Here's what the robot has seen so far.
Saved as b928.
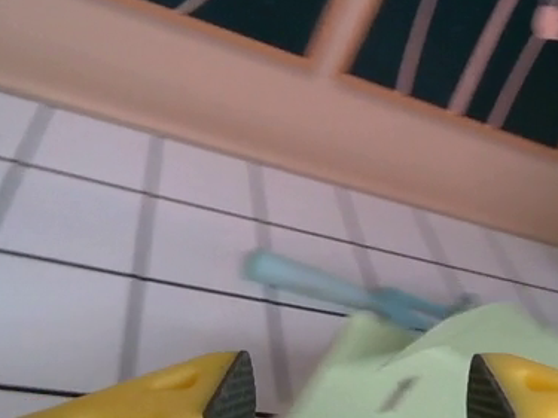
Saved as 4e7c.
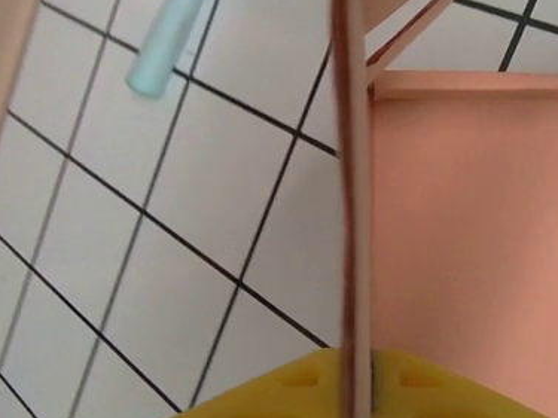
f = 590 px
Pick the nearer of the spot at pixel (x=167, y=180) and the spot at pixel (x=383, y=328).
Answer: spot at pixel (x=383, y=328)
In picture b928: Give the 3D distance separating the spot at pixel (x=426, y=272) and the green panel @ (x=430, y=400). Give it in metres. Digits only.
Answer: 0.334
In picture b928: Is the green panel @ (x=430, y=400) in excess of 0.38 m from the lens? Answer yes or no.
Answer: no
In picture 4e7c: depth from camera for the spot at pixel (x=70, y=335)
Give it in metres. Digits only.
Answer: 0.476
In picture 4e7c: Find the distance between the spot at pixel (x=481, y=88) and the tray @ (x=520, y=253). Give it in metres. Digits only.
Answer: 0.068
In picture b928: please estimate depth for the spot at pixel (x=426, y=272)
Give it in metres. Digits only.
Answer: 0.573
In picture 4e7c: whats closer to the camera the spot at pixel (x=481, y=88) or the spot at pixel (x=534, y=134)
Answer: spot at pixel (x=481, y=88)
